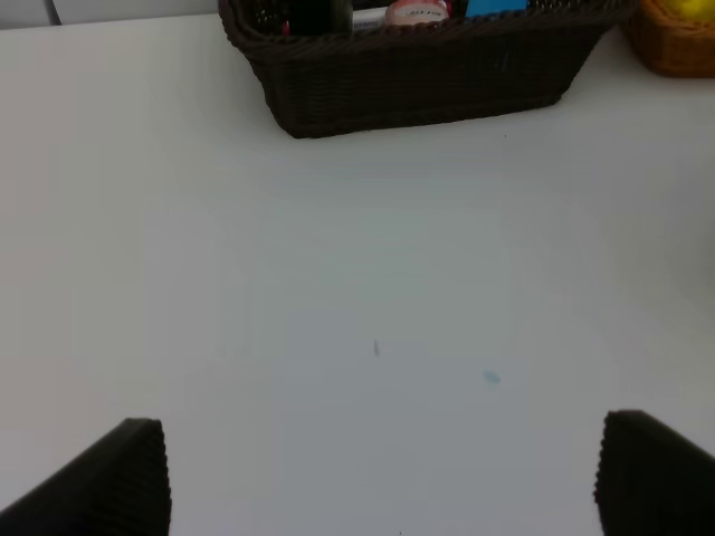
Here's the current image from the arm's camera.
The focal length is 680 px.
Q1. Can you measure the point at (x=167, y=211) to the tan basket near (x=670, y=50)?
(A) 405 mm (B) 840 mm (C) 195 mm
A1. A

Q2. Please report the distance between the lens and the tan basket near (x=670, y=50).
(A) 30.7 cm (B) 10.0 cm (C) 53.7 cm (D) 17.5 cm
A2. C

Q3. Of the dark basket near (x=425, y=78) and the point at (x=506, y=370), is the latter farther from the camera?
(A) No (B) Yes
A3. A

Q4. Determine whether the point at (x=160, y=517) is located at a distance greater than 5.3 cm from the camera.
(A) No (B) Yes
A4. B

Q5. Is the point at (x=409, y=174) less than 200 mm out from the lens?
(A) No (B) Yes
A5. A

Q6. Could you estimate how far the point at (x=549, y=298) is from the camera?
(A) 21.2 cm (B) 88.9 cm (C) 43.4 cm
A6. C

